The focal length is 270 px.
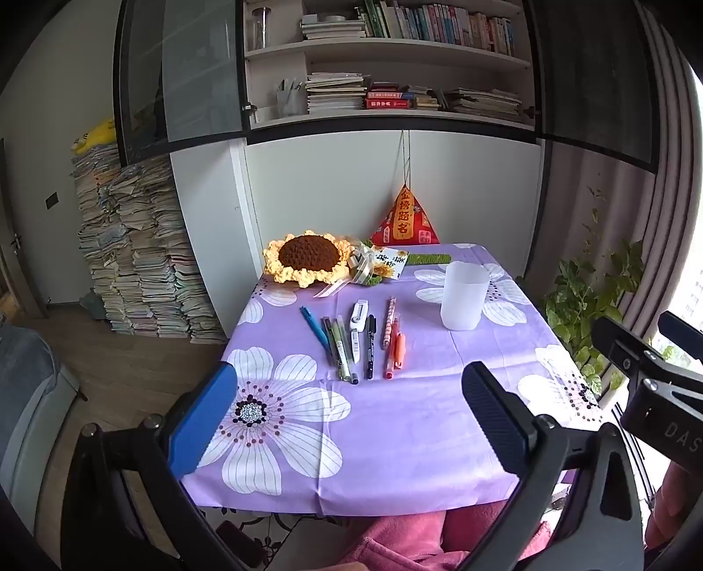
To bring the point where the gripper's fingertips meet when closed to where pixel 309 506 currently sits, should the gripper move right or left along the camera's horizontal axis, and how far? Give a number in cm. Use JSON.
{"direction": "left", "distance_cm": 5.0}

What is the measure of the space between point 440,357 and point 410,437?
141 millimetres

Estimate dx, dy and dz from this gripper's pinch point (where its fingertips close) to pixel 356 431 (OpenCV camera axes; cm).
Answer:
(0.4, 13.9, 16.0)

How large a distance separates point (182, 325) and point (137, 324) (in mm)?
366

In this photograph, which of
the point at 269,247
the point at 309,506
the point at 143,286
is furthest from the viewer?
the point at 143,286

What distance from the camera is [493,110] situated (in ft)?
2.47

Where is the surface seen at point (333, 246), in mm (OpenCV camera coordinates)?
(-44, -91, 595)

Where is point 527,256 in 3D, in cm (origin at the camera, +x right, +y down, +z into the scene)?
(73.6, -12.9, 96.1)

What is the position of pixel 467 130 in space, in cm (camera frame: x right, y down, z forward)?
(37.4, -51.4, 71.8)

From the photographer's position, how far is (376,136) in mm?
726

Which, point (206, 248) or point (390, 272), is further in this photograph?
point (206, 248)

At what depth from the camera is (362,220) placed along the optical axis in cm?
87.4

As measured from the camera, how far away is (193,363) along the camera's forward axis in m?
1.05

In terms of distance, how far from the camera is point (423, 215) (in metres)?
0.75

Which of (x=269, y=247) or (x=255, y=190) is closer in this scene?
(x=269, y=247)

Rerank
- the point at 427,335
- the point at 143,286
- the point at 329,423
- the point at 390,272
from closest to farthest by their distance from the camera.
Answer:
the point at 329,423
the point at 427,335
the point at 390,272
the point at 143,286

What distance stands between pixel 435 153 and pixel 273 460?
2.863 feet

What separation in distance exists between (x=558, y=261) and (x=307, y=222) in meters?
0.96

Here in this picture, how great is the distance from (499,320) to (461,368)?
0.15 metres

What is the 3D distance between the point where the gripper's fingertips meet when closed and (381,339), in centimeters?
30.2

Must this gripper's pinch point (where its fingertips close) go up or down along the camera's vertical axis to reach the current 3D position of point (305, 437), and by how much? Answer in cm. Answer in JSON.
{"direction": "down", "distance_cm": 14.7}

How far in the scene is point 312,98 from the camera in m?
0.70

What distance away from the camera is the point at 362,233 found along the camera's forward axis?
90.2cm

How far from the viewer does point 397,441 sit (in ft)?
0.90

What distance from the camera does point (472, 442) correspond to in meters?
0.26

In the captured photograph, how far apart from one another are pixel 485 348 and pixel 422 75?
1088mm

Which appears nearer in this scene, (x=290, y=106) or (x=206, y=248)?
(x=290, y=106)
